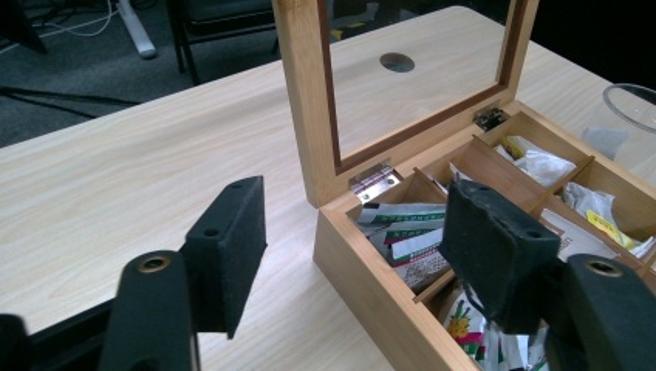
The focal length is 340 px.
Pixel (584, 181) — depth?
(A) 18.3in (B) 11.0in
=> (B)
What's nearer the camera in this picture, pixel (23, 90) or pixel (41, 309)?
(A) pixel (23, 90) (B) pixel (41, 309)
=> (B)
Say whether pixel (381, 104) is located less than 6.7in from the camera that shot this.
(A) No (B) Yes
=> (A)
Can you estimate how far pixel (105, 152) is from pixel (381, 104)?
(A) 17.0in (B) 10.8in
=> (B)
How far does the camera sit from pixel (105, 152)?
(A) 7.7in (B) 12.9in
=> (B)
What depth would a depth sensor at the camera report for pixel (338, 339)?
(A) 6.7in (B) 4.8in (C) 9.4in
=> (C)
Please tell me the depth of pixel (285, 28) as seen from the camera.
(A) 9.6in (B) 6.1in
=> (B)
